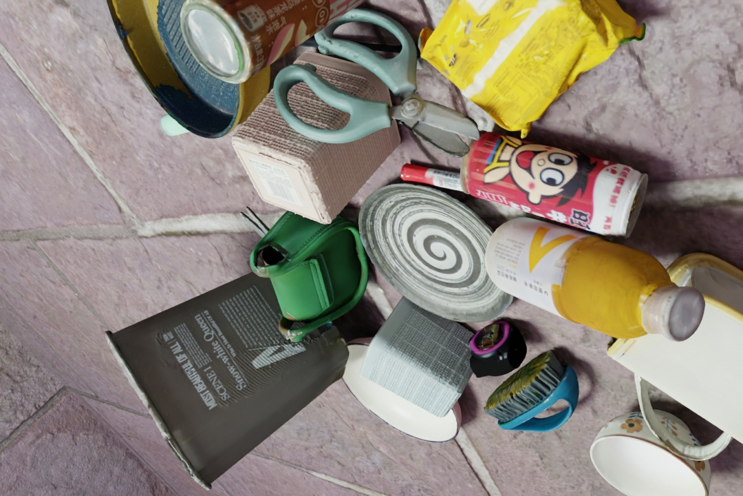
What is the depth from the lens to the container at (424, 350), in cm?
71.8
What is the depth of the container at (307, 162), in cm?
53.5
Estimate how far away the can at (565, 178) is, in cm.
48.2
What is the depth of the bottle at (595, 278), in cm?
47.9
